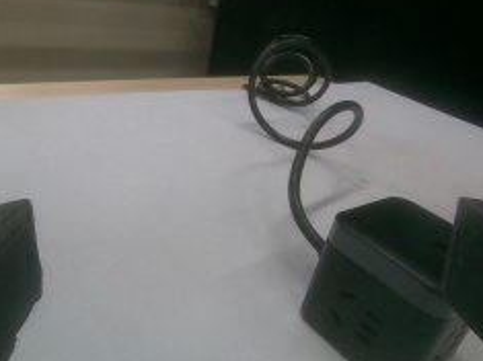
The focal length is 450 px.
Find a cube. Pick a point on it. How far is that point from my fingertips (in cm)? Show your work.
Where the fingertips would meet: pixel (235, 218), depth ≈ 11.4 cm
Cube: pixel (379, 292), depth ≈ 18.1 cm
Forward = object depth − fingertip depth = 18.1 − 11.4 = 6.7 cm
Right of the fingertips ≈ 6.4 cm
Down from the fingertips ≈ 3.4 cm
Straight-line distance = √(forward² + right² + down²) = √(6.7² + 6.4² + 3.4²) = 9.9 cm
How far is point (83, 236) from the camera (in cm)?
24.5
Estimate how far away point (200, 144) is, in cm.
37.8
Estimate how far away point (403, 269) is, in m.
0.171
